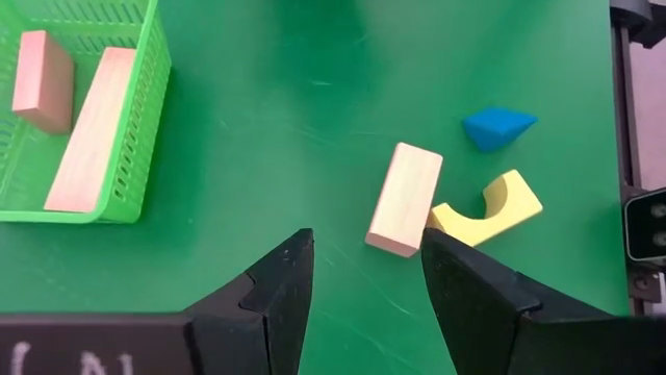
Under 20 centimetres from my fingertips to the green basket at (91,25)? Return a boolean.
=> False
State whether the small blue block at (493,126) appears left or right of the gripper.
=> right
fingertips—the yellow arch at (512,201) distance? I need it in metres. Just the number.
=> 0.131
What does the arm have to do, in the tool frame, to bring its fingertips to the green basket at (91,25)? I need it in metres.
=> 0.177 left, then 0.083 up, then 0.154 forward
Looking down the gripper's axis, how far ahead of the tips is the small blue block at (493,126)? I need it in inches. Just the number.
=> 5.2
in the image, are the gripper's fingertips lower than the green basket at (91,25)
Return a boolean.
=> True
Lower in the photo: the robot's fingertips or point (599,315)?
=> Point (599,315)
